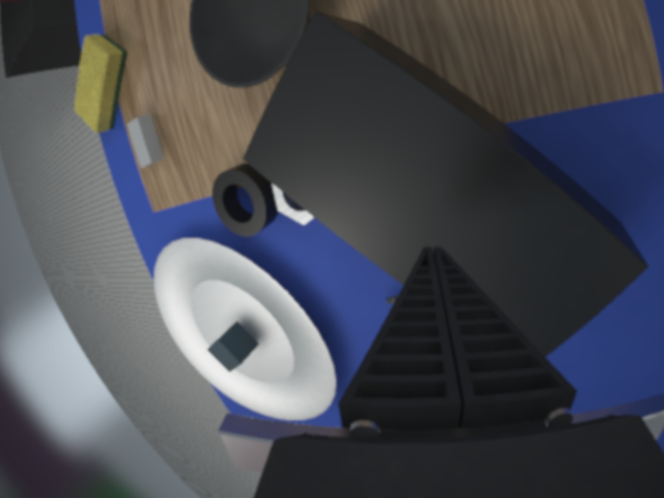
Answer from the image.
<question>If you stretched a string from the box at pixel (437, 182) straight to the bowl at pixel (249, 11), how long would it be (metres)? Tell me briefly.</question>
<answer>About 0.19 m.</answer>
<question>Measured from the camera, is the sponge at pixel (99, 81) farther than the box at pixel (437, 182)?</question>
<answer>yes</answer>
<question>depth from camera for the block at pixel (232, 347)
Measure in metres. Tell me briefly.</question>
<answer>Estimated at 0.36 m.</answer>
<question>Does the bowl at pixel (249, 11) or the plate at pixel (246, 297) sit farther from the camera? Tell me briefly.</question>
<answer>I think the plate.</answer>
<question>Identify whichever of the spot at (96, 202) and the spot at (335, 307) lies farther from the camera. Tell me briefly.</question>
<answer>The spot at (96, 202) is the more distant one.</answer>
<question>Which is the closer of the two, the spot at (51, 46) or the spot at (640, 57)? Tell me briefly.</question>
<answer>It's the spot at (640, 57).</answer>
<question>Would the spot at (156, 225) be farther from the viewpoint than the spot at (292, 147)?</question>
<answer>yes</answer>
